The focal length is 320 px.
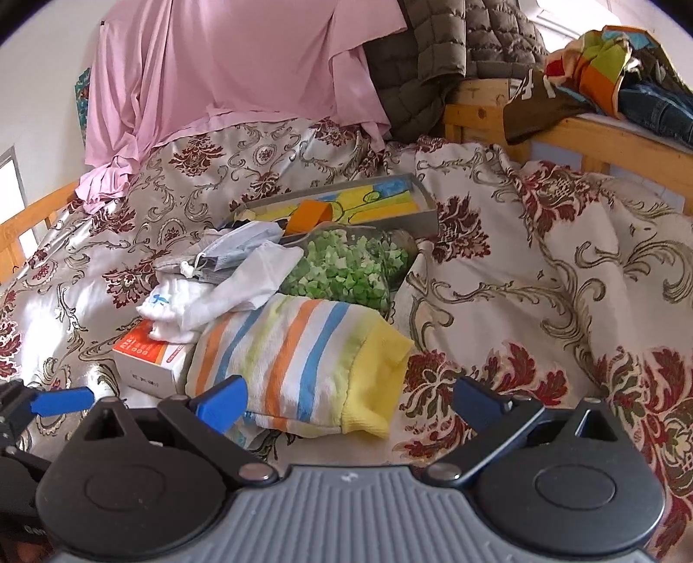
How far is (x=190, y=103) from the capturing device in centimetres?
86.5

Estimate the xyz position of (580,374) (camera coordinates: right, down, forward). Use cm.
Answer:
(18.1, 5.8, 20.1)

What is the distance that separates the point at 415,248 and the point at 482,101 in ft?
1.68

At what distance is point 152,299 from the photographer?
0.27 m

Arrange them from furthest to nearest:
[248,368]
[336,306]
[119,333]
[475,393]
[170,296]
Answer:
[119,333], [170,296], [336,306], [248,368], [475,393]

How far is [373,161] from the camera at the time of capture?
2.397 ft

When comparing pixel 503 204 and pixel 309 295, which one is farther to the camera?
pixel 503 204

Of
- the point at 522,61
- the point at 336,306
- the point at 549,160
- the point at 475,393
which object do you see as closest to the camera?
the point at 475,393

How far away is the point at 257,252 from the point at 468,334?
0.21 m

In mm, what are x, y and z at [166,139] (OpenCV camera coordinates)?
(-565, -495, 773)

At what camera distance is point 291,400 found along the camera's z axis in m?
0.20

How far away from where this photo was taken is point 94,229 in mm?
529

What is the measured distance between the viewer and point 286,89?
92.9 centimetres

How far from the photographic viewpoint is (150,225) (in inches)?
22.90

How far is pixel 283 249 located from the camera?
301 mm

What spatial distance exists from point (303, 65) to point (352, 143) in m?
0.50

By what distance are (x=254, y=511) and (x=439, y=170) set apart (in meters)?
0.58

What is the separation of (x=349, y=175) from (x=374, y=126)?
202 millimetres

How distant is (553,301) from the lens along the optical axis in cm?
27.9

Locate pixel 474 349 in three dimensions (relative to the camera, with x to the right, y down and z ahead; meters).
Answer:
(0.107, 0.041, 0.261)

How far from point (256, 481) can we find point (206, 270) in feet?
0.95

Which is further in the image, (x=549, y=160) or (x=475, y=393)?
(x=549, y=160)
